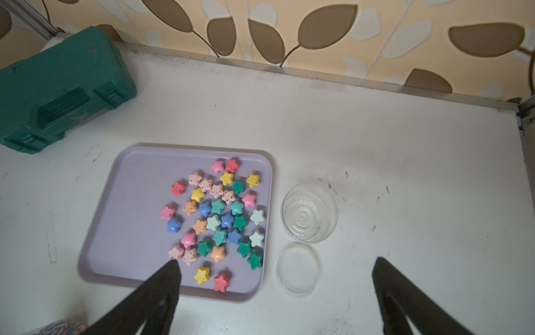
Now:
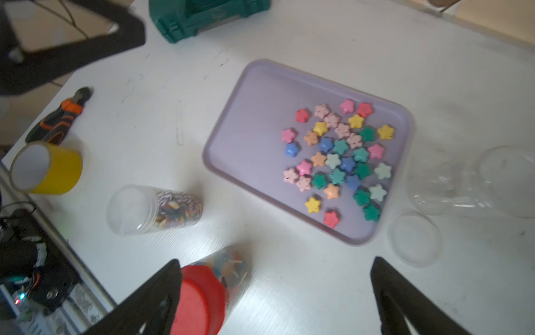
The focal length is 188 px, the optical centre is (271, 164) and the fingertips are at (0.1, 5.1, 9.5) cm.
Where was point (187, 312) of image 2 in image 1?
out of view
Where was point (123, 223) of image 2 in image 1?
out of view
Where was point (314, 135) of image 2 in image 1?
[191, 205]
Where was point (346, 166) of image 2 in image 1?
[226, 223]
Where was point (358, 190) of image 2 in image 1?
[239, 243]
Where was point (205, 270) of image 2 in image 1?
out of view
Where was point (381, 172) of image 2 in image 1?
[255, 218]
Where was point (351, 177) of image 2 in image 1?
[231, 233]
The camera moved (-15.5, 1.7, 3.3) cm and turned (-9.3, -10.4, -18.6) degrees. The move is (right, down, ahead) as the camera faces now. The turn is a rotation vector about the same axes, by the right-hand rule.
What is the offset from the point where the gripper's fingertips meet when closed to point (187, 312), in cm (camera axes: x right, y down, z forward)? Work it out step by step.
Same point in image 1: out of view, so can't triangulate
Estimated depth ≈ 17.4 cm
Right of the camera ≈ -7.8 cm
Down from the camera ≈ 12.9 cm
Offset = (right, down, depth) - fingertips = (-7.8, 12.9, 17.4) - (0.1, 5.1, 9.5) = (-7.9, 7.8, 7.9) cm
If I closed now, would that point be between the fingertips? no
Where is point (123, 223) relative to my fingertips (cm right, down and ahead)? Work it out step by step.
Same point in image 1: out of view, so can't triangulate
Estimated depth ≈ 21.5 cm
Right of the camera ≈ -17.1 cm
Down from the camera ≈ 6.3 cm
Offset = (right, down, depth) - fingertips = (-17.1, 6.3, 21.5) - (0.1, 5.1, 9.5) = (-17.2, 1.2, 12.0) cm
If I closed now, would that point be between the fingertips? no
